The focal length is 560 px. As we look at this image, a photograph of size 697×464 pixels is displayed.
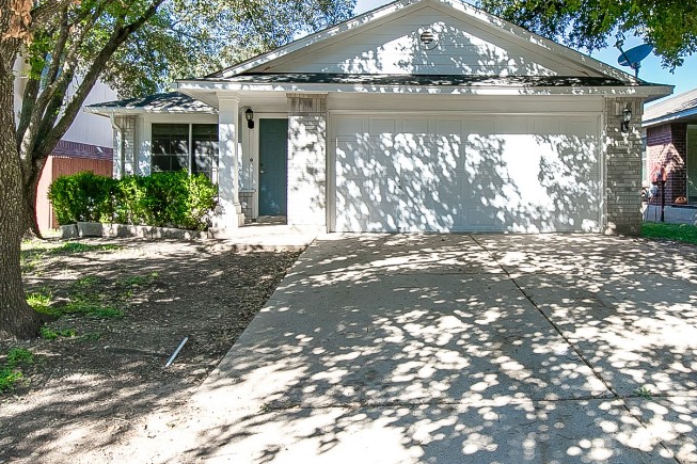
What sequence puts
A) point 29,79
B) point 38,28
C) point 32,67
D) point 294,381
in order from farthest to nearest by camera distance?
point 29,79 → point 32,67 → point 38,28 → point 294,381

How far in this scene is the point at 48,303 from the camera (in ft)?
19.9

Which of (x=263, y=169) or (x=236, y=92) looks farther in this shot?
(x=263, y=169)

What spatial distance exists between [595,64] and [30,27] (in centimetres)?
902

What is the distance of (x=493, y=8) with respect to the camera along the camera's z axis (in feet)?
40.7

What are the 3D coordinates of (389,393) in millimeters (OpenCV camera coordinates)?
(289, 1047, 3772)

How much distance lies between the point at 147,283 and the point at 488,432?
513cm

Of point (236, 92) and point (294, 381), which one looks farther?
point (236, 92)

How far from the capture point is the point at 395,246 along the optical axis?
363 inches

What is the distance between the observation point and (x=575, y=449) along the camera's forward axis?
9.57 feet

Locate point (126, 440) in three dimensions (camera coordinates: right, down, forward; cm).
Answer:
(-120, 113, 337)

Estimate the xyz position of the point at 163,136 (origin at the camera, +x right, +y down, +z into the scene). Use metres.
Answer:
(-4.59, -2.49, 14.62)

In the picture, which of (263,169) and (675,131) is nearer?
(263,169)

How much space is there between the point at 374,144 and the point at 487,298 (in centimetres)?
541

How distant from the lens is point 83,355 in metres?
4.69

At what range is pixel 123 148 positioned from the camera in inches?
581

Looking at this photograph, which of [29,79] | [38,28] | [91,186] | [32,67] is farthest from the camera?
[91,186]

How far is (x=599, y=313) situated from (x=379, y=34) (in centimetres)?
735

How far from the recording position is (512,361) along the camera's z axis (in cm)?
418

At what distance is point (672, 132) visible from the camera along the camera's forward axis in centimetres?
1549

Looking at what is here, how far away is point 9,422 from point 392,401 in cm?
225

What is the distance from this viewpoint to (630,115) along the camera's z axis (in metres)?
9.79

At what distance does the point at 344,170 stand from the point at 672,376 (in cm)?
770
